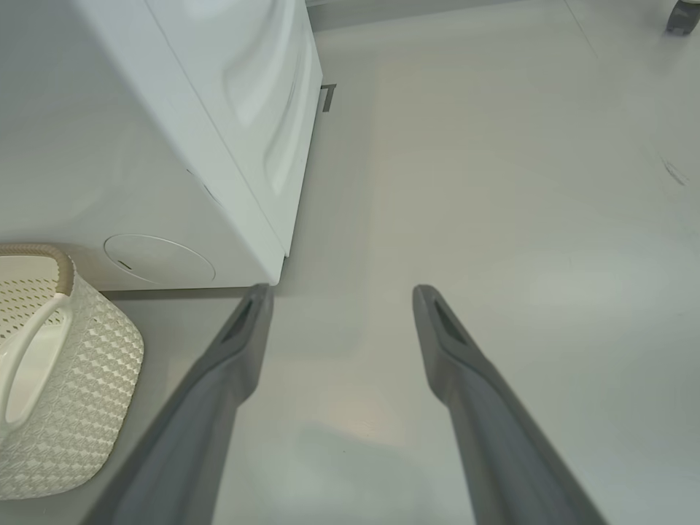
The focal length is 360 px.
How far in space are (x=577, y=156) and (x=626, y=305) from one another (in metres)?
0.226

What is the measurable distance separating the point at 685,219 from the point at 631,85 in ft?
0.878

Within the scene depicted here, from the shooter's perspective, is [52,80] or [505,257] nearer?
[52,80]

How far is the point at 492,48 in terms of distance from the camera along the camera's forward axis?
2.309 feet

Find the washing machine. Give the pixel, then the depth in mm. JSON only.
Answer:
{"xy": [240, 109], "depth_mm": 346}

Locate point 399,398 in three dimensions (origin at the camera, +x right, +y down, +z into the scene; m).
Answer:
(0.046, 0.131, 0.340)

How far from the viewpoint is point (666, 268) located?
0.372m

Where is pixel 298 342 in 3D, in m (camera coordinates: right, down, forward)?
(-0.060, 0.091, 0.399)

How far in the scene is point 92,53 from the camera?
0.192m

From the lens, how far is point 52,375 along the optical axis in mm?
266

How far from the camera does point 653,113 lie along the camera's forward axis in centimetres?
51.5

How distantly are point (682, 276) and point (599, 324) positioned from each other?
101mm

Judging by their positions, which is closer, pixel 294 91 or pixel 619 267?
pixel 619 267

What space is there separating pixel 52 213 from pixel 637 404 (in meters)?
0.534

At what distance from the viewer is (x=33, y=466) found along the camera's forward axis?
25.5 cm

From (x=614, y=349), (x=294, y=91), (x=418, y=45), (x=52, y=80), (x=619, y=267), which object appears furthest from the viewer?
(x=418, y=45)

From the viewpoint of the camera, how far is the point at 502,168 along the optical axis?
1.659 ft

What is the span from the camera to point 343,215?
0.510 m
